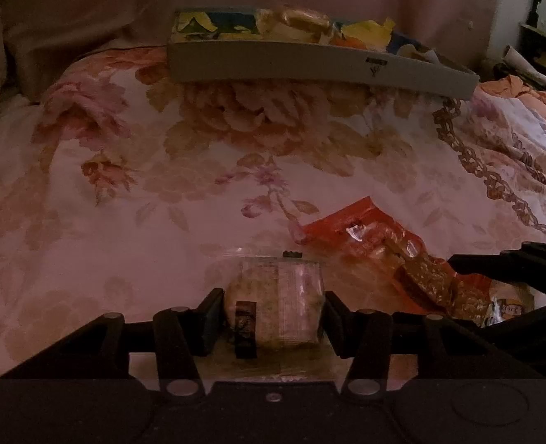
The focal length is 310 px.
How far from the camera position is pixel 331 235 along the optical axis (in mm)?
197

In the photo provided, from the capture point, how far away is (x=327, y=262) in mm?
187

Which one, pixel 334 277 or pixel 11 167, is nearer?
pixel 334 277

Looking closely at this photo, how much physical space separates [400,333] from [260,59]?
0.211 m

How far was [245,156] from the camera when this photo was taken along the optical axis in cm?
24.9

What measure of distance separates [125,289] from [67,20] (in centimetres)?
34.1

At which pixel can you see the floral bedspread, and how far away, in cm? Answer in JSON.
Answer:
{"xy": [113, 204], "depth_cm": 19.0}

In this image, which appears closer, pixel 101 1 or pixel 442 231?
pixel 442 231

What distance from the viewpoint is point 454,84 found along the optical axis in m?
0.273

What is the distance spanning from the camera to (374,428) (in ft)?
0.153

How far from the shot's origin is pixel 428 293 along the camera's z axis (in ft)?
0.520

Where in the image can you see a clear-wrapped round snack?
[277, 303]

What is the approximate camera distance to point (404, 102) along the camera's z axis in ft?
1.010

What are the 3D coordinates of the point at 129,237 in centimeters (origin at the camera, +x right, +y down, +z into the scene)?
(-8.8, 0.9, 17.6)

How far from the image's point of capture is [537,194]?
0.941ft

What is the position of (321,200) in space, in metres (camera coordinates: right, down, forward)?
(0.036, -0.016, 0.226)

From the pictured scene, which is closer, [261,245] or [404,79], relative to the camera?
[261,245]

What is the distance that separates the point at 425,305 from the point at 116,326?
0.160 meters

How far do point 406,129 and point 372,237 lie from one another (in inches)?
7.42
